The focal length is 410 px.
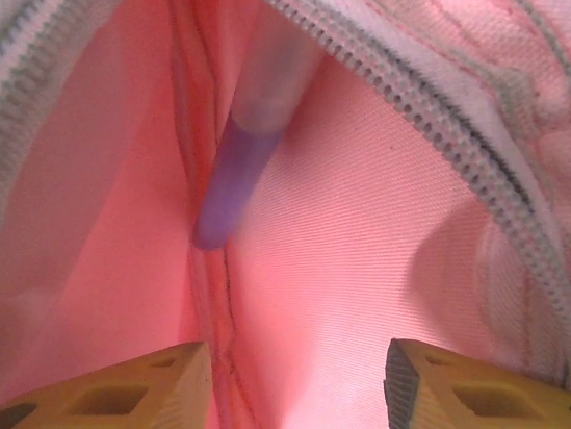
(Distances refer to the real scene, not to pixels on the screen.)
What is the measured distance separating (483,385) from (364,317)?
49 mm

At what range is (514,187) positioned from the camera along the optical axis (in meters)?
0.06

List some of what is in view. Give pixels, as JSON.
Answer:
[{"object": "purple pen", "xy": [240, 173]}]

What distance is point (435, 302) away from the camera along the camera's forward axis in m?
0.10

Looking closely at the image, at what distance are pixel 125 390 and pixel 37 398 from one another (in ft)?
0.04

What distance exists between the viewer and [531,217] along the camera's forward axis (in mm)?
58

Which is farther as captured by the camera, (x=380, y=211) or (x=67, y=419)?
(x=380, y=211)

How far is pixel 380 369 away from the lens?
0.12 metres

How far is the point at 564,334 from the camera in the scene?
0.06 m

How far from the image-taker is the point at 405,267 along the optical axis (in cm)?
10.0

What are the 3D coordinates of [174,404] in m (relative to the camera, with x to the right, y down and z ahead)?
(-0.019, 0.032, 0.069)

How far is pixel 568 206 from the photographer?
0.203 feet

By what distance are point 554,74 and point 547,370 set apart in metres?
0.05

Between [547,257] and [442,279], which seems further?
[442,279]

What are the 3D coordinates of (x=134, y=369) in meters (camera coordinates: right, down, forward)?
(-0.029, 0.029, 0.078)

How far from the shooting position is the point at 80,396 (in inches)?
2.72
